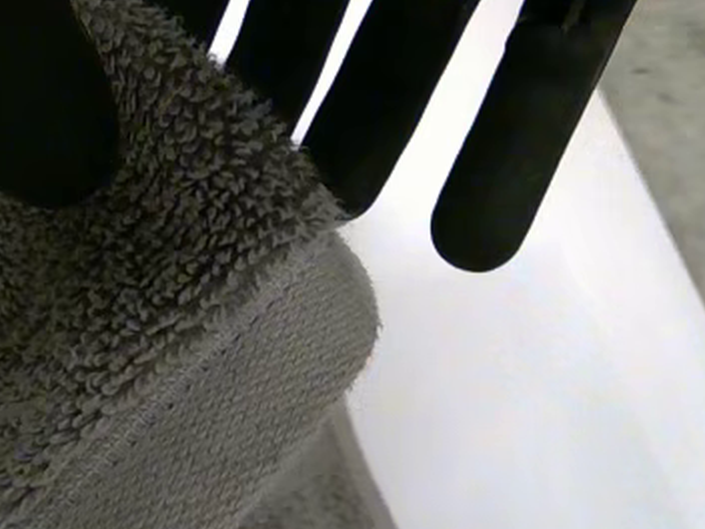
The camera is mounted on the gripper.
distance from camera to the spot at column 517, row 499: 0.280 m
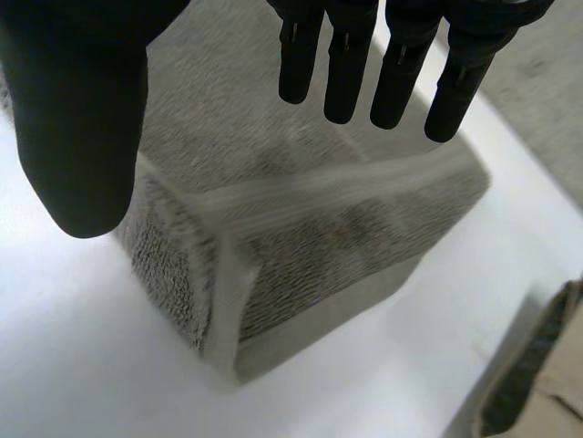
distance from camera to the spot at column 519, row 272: 0.333 m
